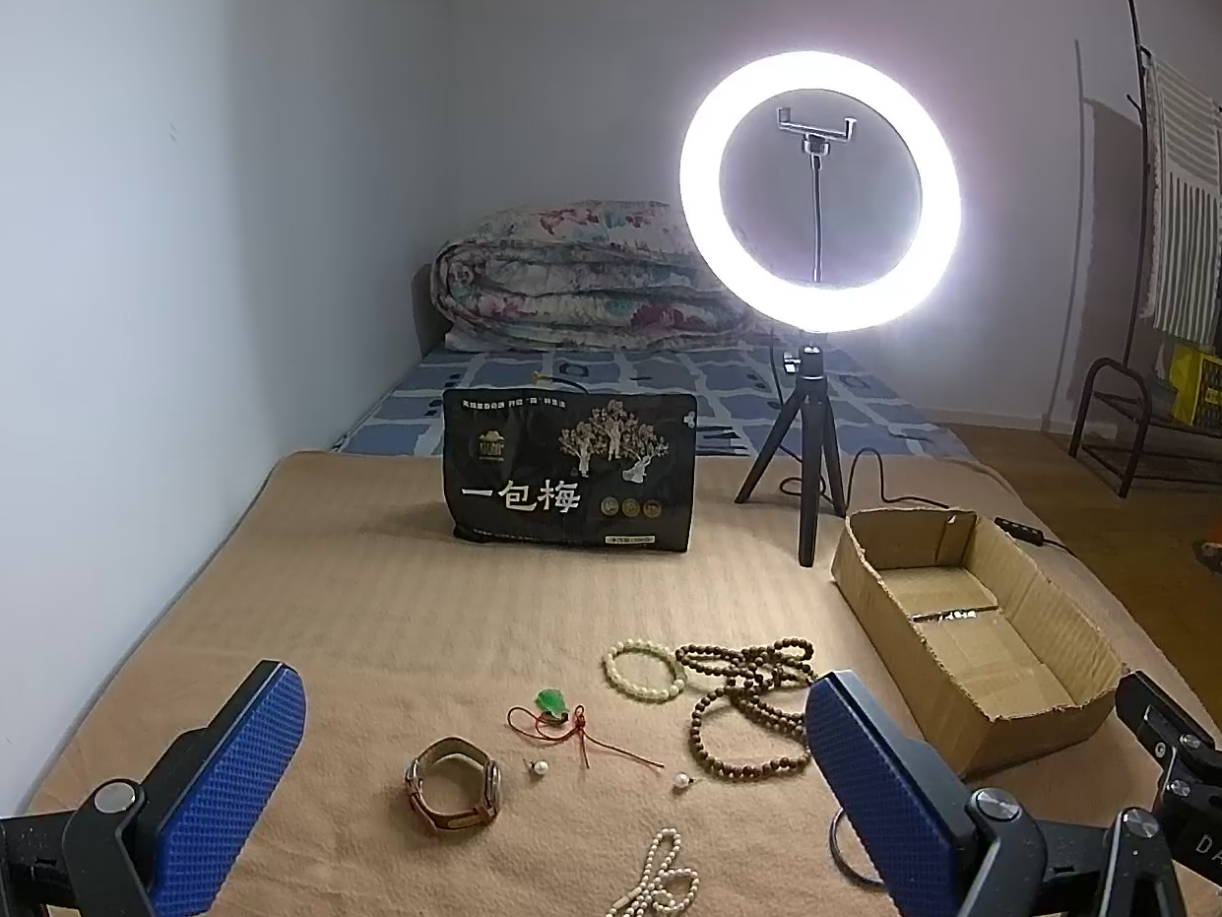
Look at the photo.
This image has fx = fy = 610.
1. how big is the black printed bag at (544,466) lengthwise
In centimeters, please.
Approx. 22.9 cm
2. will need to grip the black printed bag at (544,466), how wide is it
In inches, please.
Approx. 5.6 in
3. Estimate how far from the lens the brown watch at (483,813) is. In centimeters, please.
Approx. 30.2 cm
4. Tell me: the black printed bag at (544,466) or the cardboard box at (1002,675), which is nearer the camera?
The cardboard box
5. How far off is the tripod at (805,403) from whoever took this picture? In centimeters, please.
Approx. 53.2 cm
